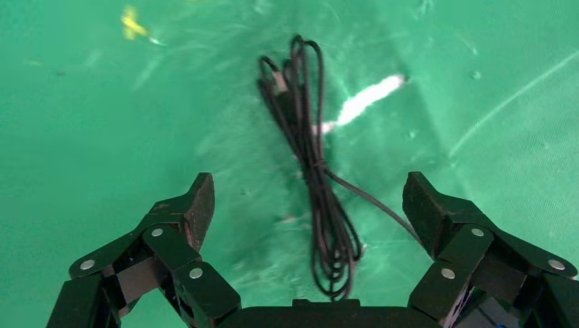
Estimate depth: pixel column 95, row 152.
Close to 18.2 centimeters.
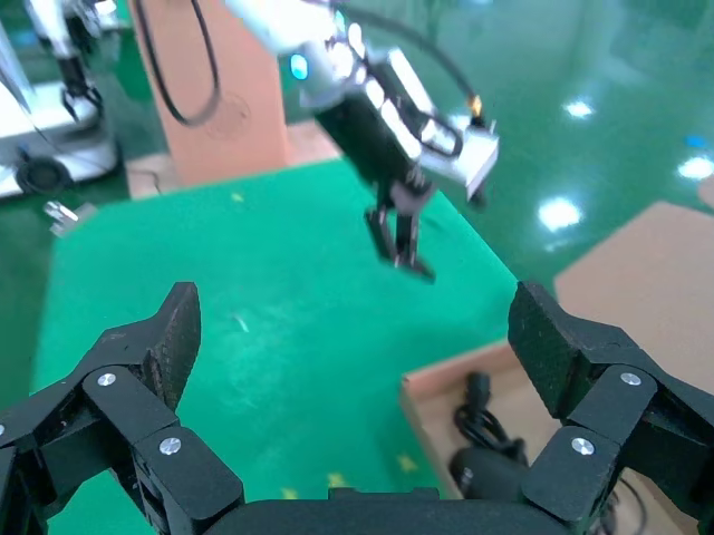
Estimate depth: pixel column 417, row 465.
Close to 47.6 centimeters.
